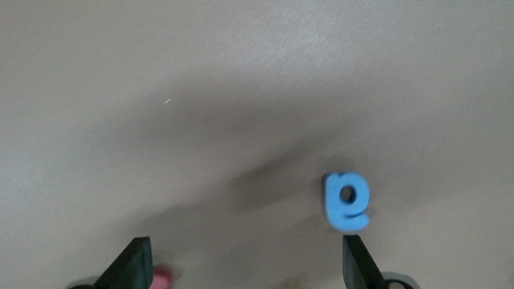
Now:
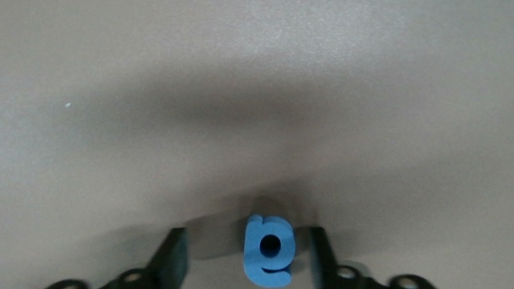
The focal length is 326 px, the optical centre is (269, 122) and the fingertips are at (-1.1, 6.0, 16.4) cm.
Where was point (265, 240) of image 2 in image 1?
[343, 191]
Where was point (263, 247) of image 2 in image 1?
[342, 197]
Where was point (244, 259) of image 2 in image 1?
[326, 208]
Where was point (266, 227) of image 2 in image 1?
[342, 179]
